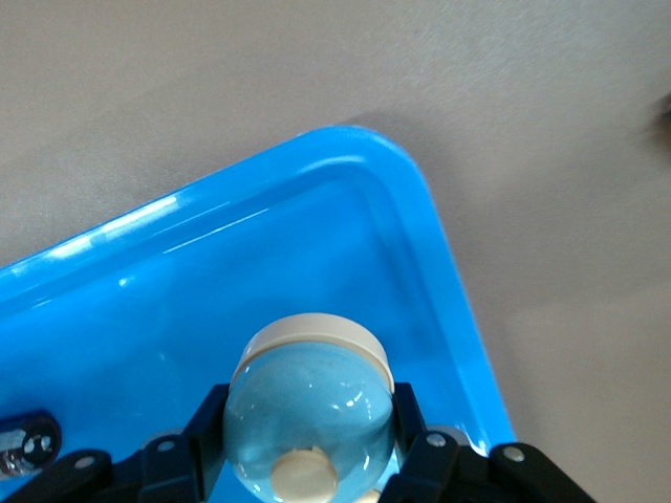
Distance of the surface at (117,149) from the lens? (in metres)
0.193

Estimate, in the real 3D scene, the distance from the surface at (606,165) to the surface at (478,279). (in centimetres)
7.7

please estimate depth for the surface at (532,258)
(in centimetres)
20.0

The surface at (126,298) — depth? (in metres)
0.217

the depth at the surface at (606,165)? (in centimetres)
18.4

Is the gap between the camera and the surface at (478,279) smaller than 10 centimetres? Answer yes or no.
no

